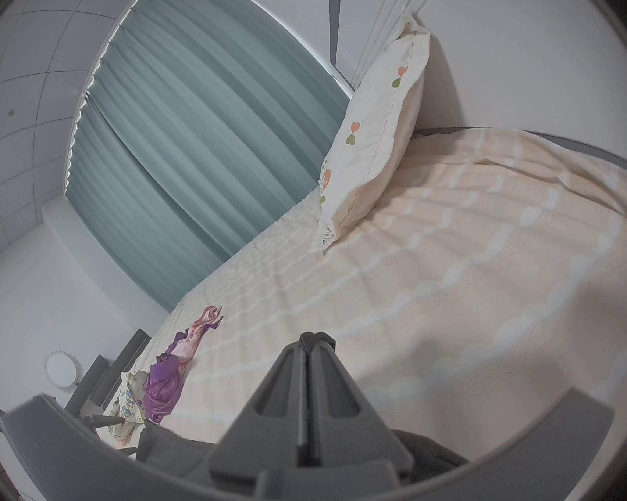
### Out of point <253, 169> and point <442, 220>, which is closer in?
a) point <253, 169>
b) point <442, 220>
b

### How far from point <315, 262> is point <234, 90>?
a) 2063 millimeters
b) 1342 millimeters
b

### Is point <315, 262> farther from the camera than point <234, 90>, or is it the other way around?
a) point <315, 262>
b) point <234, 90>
b

